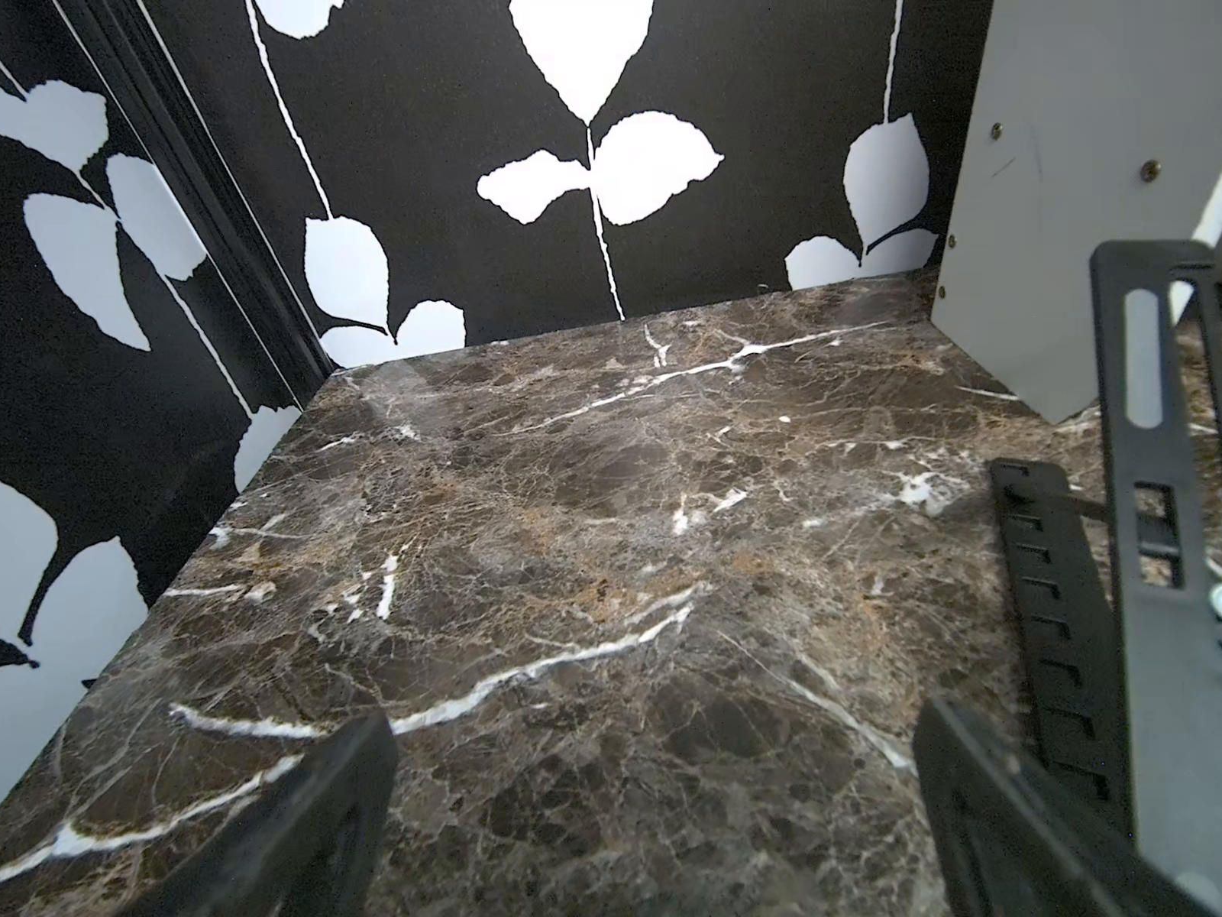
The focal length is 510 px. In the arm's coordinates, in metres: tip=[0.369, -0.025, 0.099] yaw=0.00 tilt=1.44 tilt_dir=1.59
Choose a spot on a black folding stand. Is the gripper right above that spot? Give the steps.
Black folding stand: at (1156, 556)
Going straight down, the gripper lands at: (686, 907)
Error right in the picture ≈ 0.130 m
Error up in the picture ≈ 0.042 m
Picture right, in the arm's axes = (cos(yaw), sin(yaw)) = (cos(0.00), sin(0.00)) = (1.000, 0.000)
Picture up, in the arm's axes = (-sin(yaw), cos(yaw)) = (0.000, 1.000)
Move = error right × picture right + error up × picture up = 0.130 × (1.000, 0.000) + 0.042 × (0.000, 1.000) = (0.130, 0.042) m
Target = tip + move = (0.369, -0.025) + (0.130, 0.042) = (0.499, 0.017) m
Distance to move = √(0.130² + 0.042²) = 0.137 m
Lined up (within 0.02 m)? 0.137 ≥ 0.02, so no
